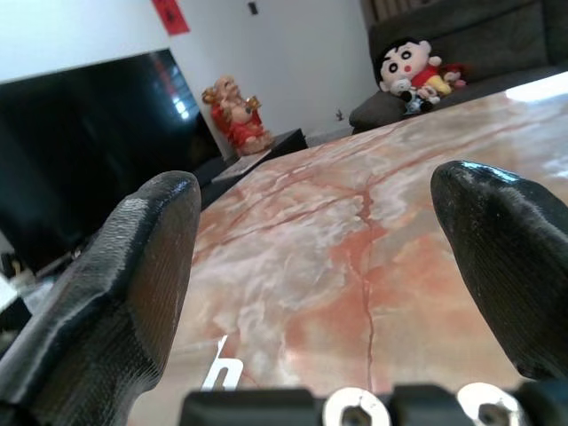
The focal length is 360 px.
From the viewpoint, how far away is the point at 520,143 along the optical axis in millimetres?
400

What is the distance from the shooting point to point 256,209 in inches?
22.60

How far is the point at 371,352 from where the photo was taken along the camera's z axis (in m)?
0.223

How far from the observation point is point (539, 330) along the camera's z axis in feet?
0.210

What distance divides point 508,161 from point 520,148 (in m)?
0.031

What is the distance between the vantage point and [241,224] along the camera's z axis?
0.533 metres

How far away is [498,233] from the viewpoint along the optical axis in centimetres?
7.1

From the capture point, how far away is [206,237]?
21.72 inches

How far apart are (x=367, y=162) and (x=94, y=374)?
527 millimetres

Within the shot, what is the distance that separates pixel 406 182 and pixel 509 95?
0.959ft

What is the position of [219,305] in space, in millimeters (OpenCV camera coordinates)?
(-60, 94, 350)

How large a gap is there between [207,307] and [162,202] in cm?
30.4

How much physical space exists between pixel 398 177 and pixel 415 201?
0.083m

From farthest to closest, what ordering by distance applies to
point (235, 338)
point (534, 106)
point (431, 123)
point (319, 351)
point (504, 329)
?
1. point (431, 123)
2. point (534, 106)
3. point (235, 338)
4. point (319, 351)
5. point (504, 329)

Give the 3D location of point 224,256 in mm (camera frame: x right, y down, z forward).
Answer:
(-72, 60, 455)

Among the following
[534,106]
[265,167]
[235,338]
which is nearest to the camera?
[235,338]

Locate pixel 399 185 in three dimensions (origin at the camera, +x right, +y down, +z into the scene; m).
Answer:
(0.140, -0.027, 0.427)

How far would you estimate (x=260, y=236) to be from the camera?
1.525 feet

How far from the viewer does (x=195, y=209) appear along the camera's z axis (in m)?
0.095

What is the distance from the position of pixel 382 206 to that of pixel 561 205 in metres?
0.337

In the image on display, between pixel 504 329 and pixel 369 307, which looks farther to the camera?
pixel 369 307

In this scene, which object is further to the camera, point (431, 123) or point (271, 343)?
point (431, 123)
